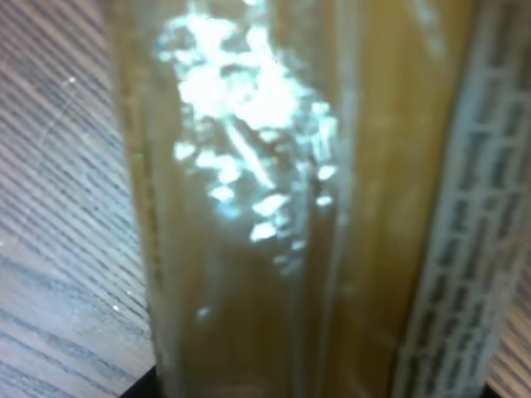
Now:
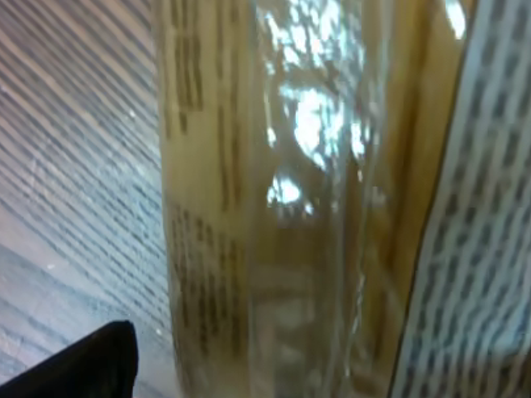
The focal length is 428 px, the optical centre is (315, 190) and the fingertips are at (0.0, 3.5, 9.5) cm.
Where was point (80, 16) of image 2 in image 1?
out of view
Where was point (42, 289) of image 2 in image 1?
out of view
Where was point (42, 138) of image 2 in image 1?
out of view
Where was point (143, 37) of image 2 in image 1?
[80, 0]
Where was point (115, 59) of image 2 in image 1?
[48, 21]
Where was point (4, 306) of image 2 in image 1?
out of view
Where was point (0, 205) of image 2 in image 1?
out of view
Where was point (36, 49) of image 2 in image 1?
out of view
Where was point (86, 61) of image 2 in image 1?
[17, 23]
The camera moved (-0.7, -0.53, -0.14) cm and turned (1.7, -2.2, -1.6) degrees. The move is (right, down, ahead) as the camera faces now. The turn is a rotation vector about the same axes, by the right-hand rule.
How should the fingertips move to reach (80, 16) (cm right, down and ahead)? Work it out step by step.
Match in image 1: out of view, so can't triangulate
Depth by eye ≈ 8.6 cm
Right of the camera = (x − centre x) × depth ÷ focal length = (80 − 315) × 8.6 ÷ 428 = -4.7 cm
Down from the camera = (y − centre y) × depth ÷ focal length = (16 − 190) × 8.6 ÷ 428 = -3.5 cm
Offset = (right, down, depth) − fingertips = (-4.7, -3.5, 8.6) − (0.0, 3.5, 9.5) = (-4.7, -7.0, -0.9) cm
Between the fingers? no
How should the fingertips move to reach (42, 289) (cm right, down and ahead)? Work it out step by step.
Match in image 1: out of view, so can't triangulate
Depth by eye ≈ 11.7 cm
Right of the camera = (x − centre x) × depth ÷ focal length = (42 − 315) × 11.7 ÷ 428 = -7.5 cm
Down from the camera = (y − centre y) × depth ÷ focal length = (289 − 190) × 11.7 ÷ 428 = 2.7 cm
Offset = (right, down, depth) − fingertips = (-7.5, 2.7, 11.7) − (0.0, 3.5, 9.5) = (-7.5, -0.8, 2.2) cm
Between the fingers? no
